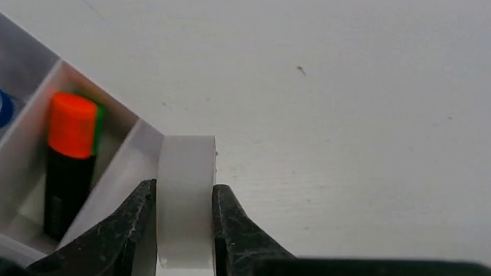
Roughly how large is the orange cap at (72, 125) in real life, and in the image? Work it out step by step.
Real size ≈ 3.6 cm
Endpoints: (70, 156), (75, 95)
Apparent size = √((75 − 70)² + (156 − 95)²) = 61 px
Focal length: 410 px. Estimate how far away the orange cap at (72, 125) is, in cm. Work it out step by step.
Distance = focal length × real size / apparent size = 410 × 3.6 / 61 = 24.2 cm
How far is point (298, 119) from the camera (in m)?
0.352
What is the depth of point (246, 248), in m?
0.087
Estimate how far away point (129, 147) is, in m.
0.238
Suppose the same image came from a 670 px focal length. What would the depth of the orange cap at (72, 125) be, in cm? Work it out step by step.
Distance = focal length × real size / apparent size = 670 × 3.6 / 61 = 39.5 cm
